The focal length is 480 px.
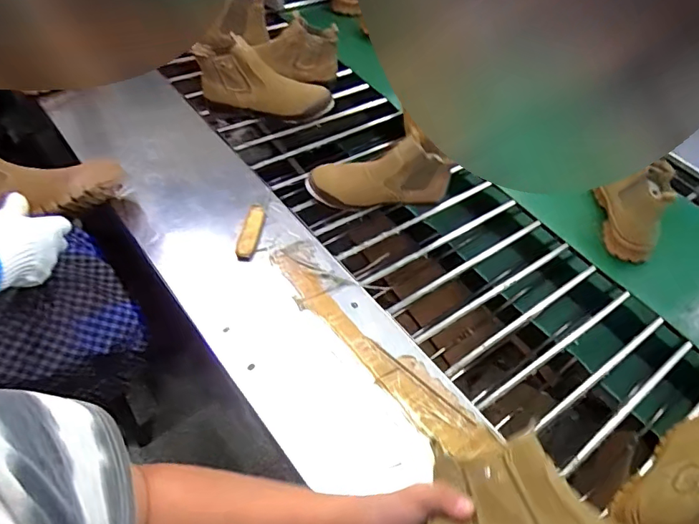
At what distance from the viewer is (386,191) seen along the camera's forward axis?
3.047 feet

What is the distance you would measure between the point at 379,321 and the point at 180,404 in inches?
36.22

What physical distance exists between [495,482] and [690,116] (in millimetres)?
1402

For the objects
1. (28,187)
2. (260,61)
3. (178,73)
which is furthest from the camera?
(178,73)

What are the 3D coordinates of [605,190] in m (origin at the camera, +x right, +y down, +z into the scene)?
(0.525, -0.147, 0.934)

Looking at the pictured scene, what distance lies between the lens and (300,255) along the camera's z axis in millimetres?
813

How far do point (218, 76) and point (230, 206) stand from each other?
1.110ft

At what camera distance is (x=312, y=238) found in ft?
2.759

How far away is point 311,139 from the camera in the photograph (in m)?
1.090

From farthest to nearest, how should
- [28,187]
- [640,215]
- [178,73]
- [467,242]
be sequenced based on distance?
1. [467,242]
2. [178,73]
3. [640,215]
4. [28,187]

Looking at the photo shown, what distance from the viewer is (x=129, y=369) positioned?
3.255 ft

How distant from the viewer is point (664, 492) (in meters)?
0.535

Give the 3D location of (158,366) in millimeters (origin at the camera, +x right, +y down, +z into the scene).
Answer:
(-398, 225, 1048)

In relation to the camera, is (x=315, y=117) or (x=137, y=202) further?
(x=315, y=117)

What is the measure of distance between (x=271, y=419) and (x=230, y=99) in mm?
736

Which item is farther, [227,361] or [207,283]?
[207,283]

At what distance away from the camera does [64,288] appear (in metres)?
0.896

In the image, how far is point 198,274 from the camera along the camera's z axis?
803mm

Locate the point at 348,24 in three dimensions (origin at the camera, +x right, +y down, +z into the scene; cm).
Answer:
(0.6, -68.1, 144.1)

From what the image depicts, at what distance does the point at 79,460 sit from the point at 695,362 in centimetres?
139.3

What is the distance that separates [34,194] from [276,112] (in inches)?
20.04

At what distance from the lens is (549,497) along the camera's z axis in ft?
1.193
